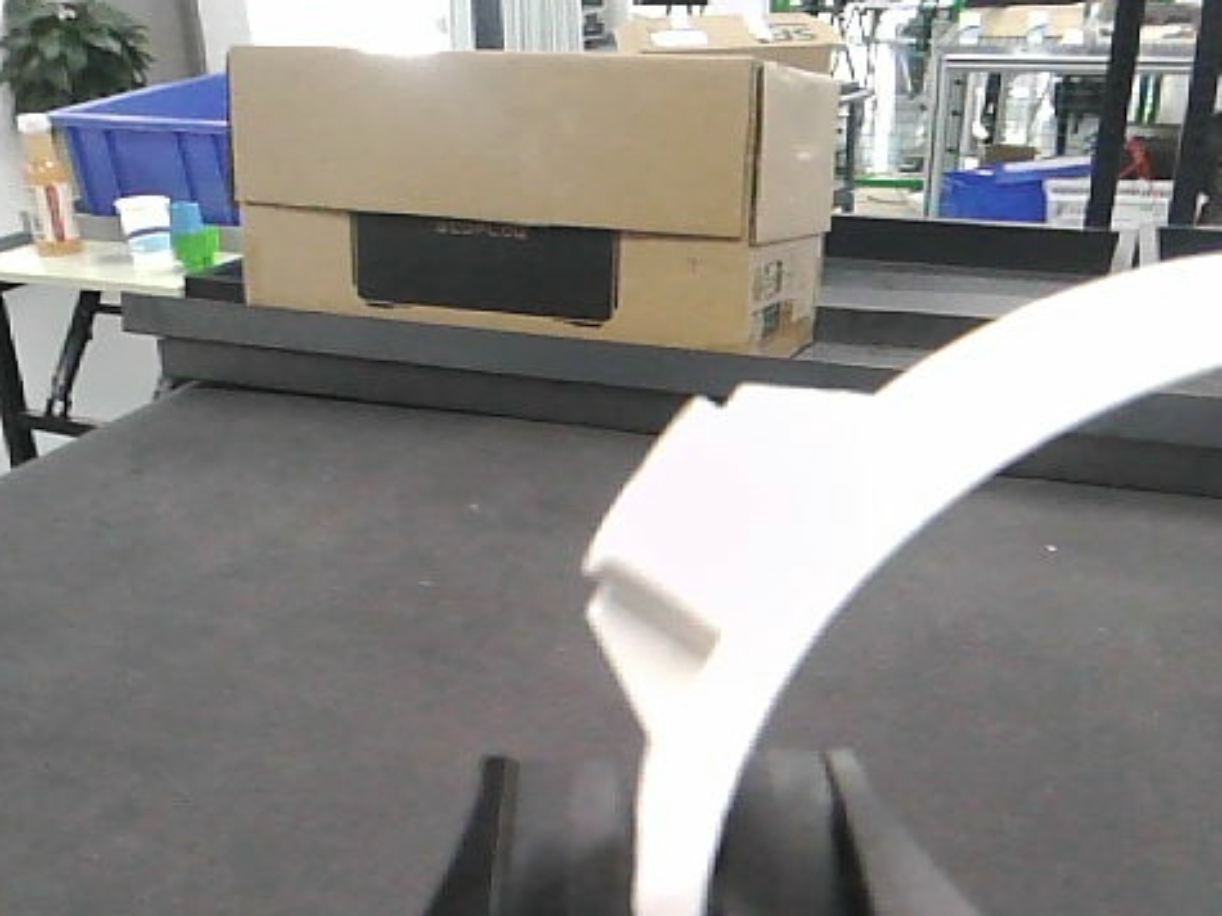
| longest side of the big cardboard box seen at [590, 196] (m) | 0.51 |
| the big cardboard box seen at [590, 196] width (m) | 0.21 |
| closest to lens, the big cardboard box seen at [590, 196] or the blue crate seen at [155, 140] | big cardboard box |
